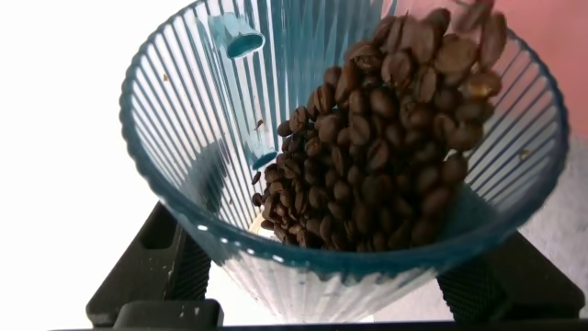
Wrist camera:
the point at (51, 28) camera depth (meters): 0.304
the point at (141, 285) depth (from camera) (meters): 0.067
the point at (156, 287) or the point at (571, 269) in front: point at (156, 287)
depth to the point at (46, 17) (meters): 0.301
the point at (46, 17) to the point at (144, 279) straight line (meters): 0.363
